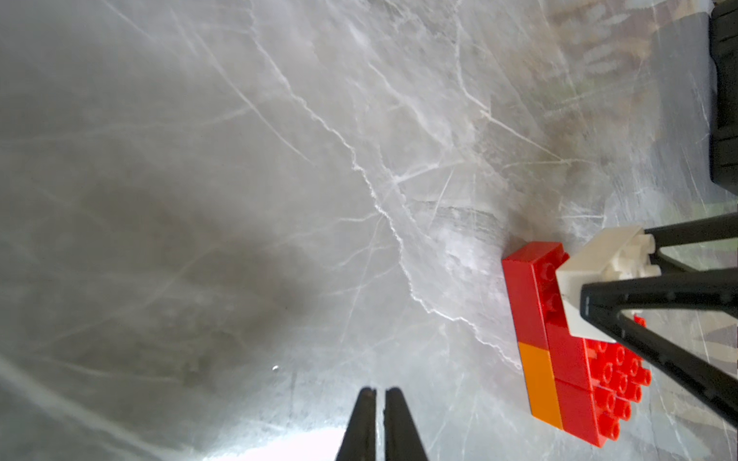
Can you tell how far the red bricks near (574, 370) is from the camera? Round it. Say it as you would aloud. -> Seventeen centimetres
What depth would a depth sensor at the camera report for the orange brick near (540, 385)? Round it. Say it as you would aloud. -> Nineteen centimetres
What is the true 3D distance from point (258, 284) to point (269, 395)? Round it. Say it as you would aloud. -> Four centimetres
